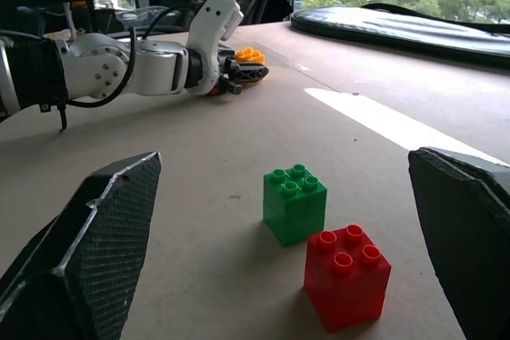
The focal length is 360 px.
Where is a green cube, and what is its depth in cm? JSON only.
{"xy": [294, 195], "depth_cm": 22.2}
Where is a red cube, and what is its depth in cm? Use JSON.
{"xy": [346, 267], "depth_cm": 16.8}
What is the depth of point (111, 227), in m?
0.07
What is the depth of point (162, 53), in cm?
38.0
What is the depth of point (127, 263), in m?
0.08
